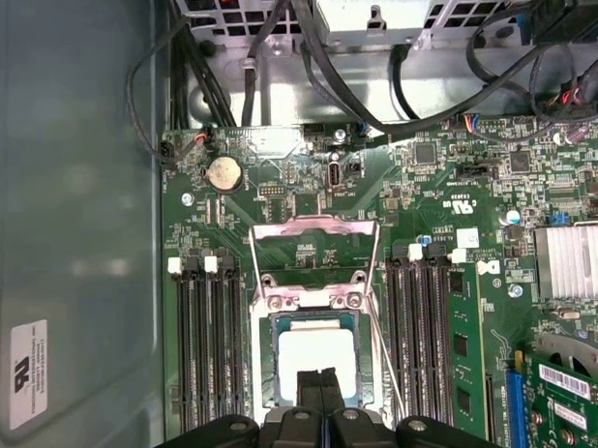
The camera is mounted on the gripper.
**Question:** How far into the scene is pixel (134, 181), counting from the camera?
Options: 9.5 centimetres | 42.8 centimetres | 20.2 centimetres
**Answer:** 20.2 centimetres

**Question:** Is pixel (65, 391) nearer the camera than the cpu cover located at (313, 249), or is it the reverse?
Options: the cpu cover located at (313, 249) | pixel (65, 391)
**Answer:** pixel (65, 391)

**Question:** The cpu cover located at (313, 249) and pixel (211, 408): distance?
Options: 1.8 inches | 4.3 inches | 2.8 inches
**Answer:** 4.3 inches

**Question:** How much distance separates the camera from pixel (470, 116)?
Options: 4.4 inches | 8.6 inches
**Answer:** 8.6 inches

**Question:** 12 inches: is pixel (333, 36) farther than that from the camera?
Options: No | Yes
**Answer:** No

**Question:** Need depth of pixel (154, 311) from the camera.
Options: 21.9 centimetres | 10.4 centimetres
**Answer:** 21.9 centimetres

